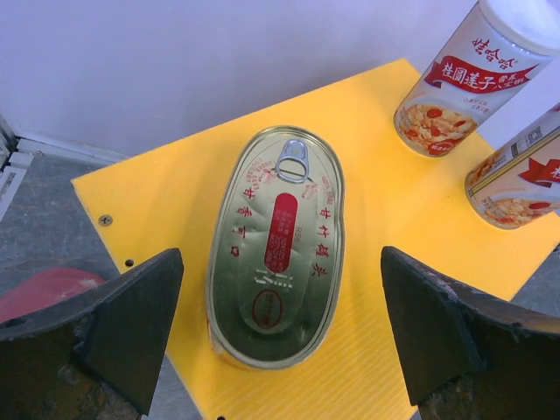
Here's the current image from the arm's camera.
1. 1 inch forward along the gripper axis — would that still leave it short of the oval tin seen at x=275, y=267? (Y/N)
N
